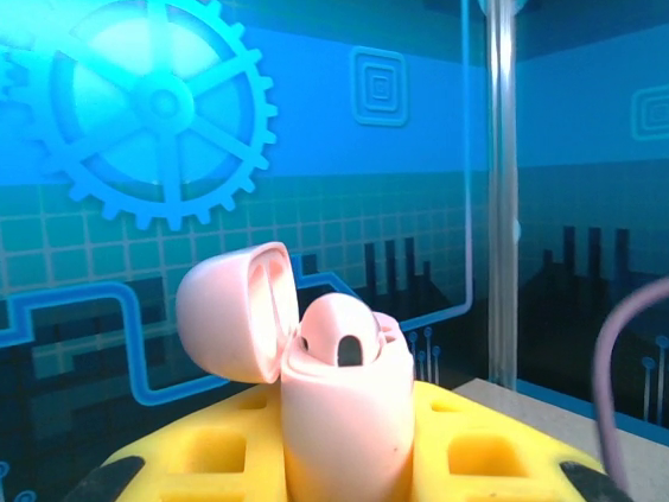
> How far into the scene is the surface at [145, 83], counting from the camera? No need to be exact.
about 0.51 meters
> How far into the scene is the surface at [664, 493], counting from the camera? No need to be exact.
about 0.55 meters
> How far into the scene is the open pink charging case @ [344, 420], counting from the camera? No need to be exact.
about 0.06 meters
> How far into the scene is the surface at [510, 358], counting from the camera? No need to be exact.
about 0.90 meters
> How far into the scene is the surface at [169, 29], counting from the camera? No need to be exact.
about 0.52 meters
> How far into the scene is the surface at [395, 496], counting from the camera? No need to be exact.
about 0.06 meters
